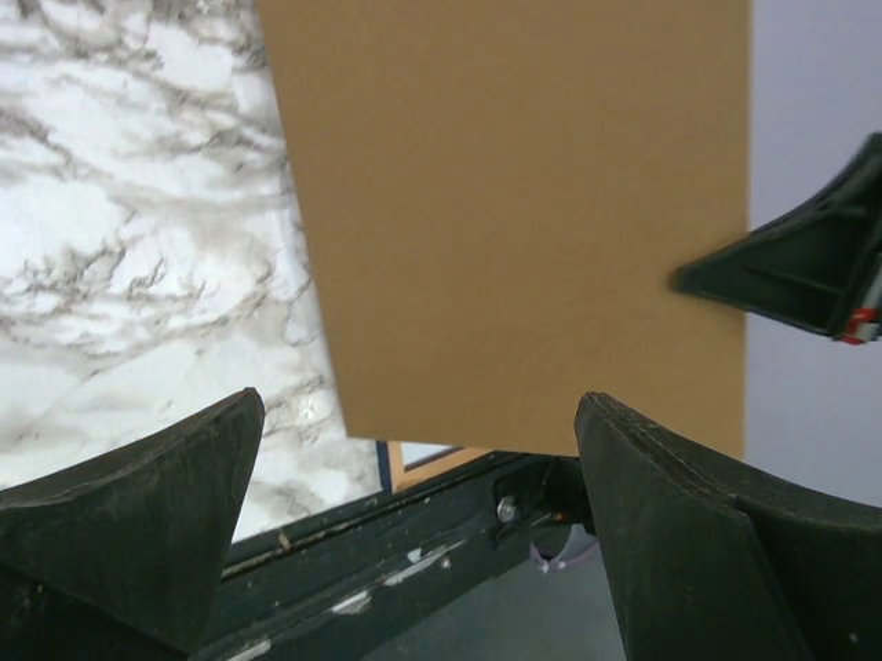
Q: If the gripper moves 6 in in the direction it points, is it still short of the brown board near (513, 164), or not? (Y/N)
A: Y
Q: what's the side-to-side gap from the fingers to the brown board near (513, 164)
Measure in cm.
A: It comes to 4.8 cm right.
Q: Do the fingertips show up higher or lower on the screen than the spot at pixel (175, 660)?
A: The fingertips are higher in the frame.
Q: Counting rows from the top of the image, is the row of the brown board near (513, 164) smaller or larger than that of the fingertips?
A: The row number is smaller for the brown board near (513, 164).
